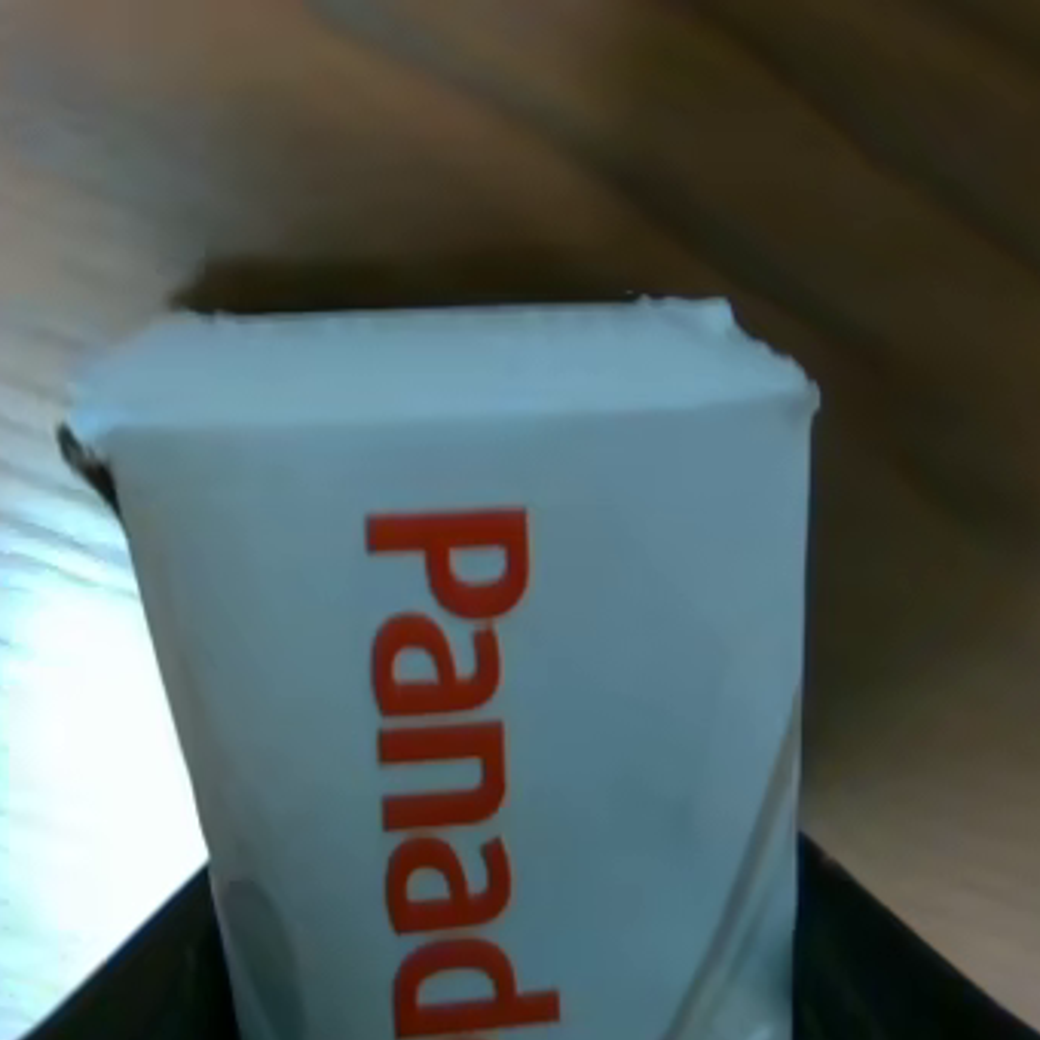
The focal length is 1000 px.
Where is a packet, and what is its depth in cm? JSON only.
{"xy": [460, 503], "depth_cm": 6.5}
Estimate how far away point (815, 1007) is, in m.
0.073
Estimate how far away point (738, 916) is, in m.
0.074
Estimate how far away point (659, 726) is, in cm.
7.0
